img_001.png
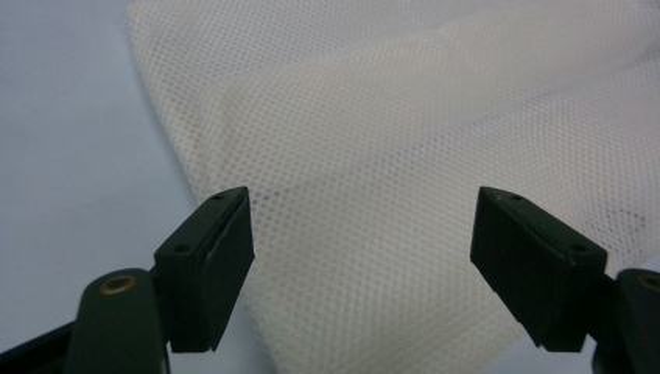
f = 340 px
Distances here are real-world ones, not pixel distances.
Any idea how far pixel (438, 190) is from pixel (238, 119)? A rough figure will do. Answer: The Euclidean distance from pixel (438, 190) to pixel (238, 119) measures 5 inches.
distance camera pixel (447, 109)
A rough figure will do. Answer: Relative to the camera, pixel (447, 109) sits at a depth of 8 inches.
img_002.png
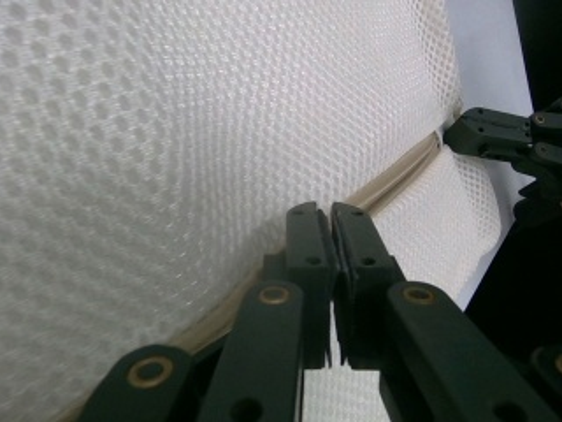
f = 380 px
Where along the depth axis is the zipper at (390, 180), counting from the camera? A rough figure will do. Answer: The estimated depth of the zipper at (390, 180) from the camera is 7 inches.
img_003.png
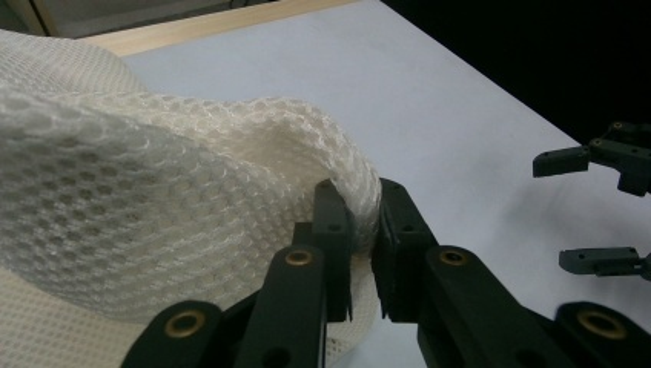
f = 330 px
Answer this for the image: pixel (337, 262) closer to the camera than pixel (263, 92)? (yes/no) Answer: yes
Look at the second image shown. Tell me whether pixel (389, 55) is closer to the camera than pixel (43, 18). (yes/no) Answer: no
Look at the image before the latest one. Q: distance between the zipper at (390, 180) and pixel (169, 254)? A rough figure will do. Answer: Between the zipper at (390, 180) and pixel (169, 254), the distance is 5 inches.
